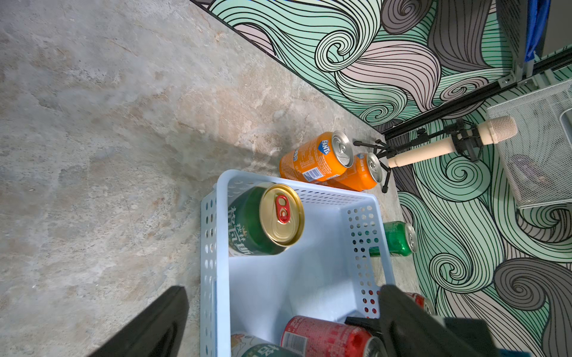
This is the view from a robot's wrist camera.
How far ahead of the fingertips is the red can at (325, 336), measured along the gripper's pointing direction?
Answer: Looks like 6.3 cm.
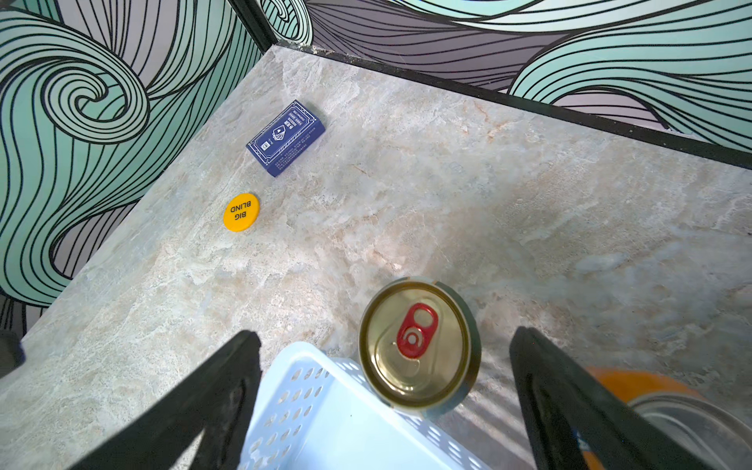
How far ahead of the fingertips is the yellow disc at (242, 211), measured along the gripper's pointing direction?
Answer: Looks like 25.6 cm.
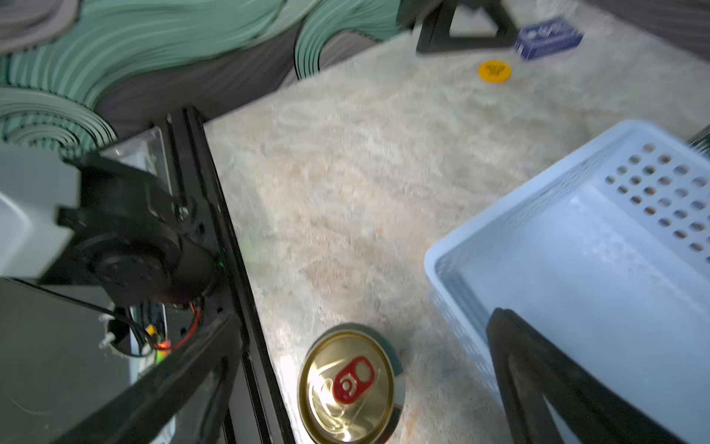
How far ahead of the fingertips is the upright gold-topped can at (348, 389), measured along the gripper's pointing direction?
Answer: Looks like 4.2 cm.
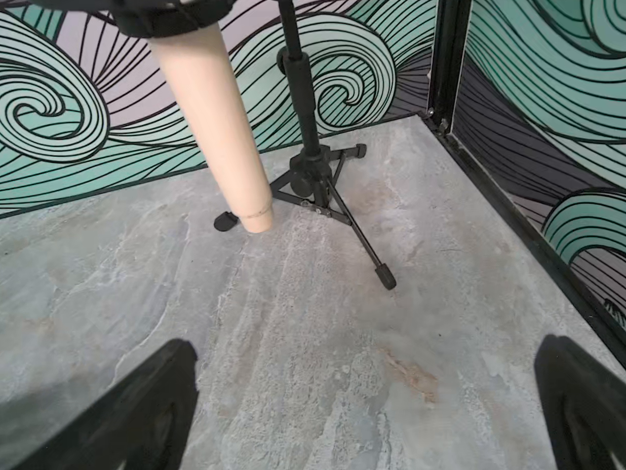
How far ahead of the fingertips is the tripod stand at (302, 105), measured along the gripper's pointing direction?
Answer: Looks like 23.2 cm.
